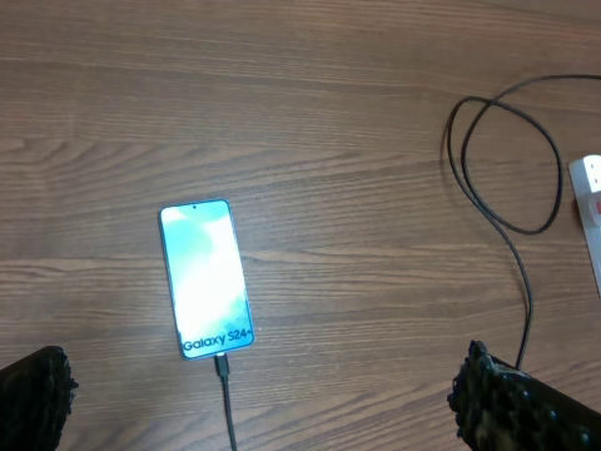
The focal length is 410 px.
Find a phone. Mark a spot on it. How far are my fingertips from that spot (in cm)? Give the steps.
Where the fingertips would meet: pixel (266, 370), depth ≈ 9.5 cm
Phone: pixel (198, 231), depth ≈ 42.9 cm
Forward = object depth − fingertip depth = 42.9 − 9.5 = 33.4 cm
Right of the fingertips ≈ -7.5 cm
Down from the fingertips ≈ -2.8 cm
Distance = √(forward² + right² + down²) = √(33.4² + (-7.5)² + (-2.8)²) = 34.3 cm
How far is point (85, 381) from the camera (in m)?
0.38
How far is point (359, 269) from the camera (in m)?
0.48
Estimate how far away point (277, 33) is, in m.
0.52
